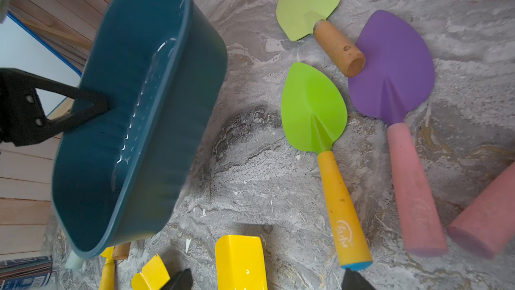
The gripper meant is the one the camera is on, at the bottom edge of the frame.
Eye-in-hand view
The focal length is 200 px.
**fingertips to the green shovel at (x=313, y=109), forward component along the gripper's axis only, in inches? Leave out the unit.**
6.9

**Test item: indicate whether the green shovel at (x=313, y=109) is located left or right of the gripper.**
right

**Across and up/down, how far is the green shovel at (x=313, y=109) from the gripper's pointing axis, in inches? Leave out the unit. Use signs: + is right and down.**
2.0, -1.6

